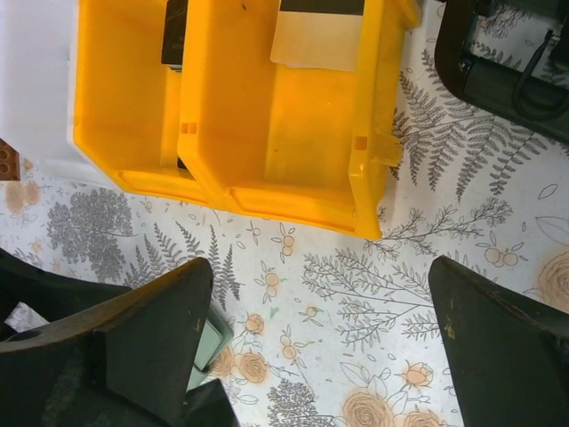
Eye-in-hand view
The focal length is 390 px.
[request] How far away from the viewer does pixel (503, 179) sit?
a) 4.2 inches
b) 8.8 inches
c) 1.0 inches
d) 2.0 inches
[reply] b)
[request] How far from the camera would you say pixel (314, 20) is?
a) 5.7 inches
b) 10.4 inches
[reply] b)
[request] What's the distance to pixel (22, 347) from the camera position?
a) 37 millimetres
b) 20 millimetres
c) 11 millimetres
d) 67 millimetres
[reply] d)
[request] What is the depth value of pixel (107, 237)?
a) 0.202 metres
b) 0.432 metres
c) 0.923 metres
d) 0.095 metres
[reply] b)
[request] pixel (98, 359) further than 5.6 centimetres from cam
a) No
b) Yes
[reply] b)
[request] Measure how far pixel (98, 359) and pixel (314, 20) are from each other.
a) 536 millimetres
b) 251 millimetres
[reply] b)
